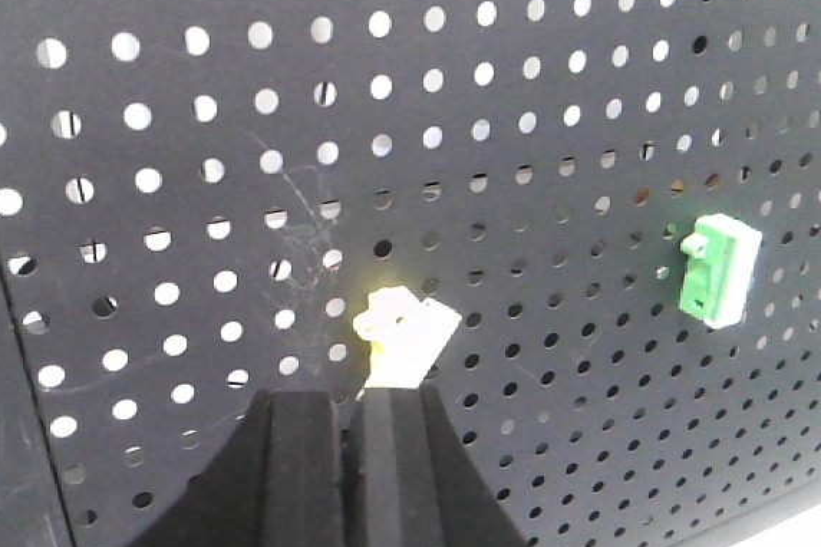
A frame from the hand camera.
At full length, the green switch at (724, 246) measures close to 4 cm.
Judging by eye, the green switch at (724, 246) is 24 cm from the camera.
